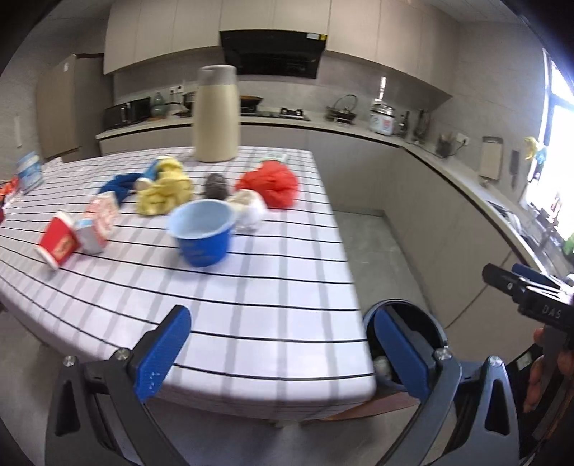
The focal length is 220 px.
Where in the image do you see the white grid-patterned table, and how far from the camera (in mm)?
(251, 315), 207 mm

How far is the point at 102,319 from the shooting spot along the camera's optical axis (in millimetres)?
172

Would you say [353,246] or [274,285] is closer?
[274,285]

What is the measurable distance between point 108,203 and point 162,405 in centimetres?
93.6

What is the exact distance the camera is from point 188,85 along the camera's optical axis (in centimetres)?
163.8

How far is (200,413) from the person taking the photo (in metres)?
0.705

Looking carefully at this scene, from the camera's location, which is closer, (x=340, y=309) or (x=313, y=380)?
(x=313, y=380)

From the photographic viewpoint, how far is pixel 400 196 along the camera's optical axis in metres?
1.643

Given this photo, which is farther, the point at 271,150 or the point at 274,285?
the point at 271,150

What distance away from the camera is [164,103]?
166.4 cm

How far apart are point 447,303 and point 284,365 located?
1.362 meters

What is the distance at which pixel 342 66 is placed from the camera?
152.1 centimetres

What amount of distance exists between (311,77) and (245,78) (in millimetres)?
622

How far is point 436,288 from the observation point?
1.161 metres

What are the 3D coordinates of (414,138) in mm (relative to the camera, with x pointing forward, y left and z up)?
(1847, -1449, 1153)

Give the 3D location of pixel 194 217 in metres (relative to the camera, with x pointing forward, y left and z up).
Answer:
(0.273, 0.113, 0.036)

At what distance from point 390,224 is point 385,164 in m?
0.542

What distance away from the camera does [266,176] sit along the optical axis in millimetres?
344
